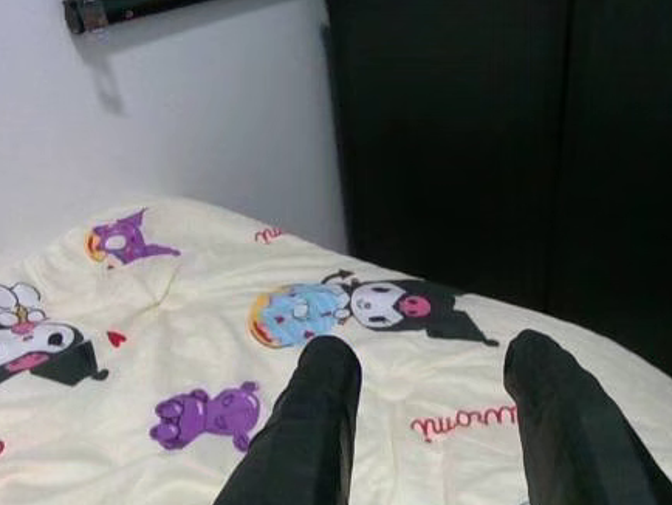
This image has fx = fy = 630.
Depth ordering question: the spot at pixel (98,367) in front of the spot at pixel (25,20) relative to the camera?
yes
Compute the depth of the spot at pixel (575,96) in camera coordinates.
105 cm
how far between the spot at pixel (44,254) and the spot at pixel (488,459)
66 cm
Depth of the spot at pixel (44,254) from the viewer?
90 cm
Depth-wise, the spot at pixel (488,459) or the spot at pixel (0,299): which comes first?
the spot at pixel (488,459)
How far away does the spot at pixel (50,39) sit from the point where this was shot?
88 cm
Checking: how far is the spot at pixel (25,20) from the spot at pixel (98,367)?
47 cm
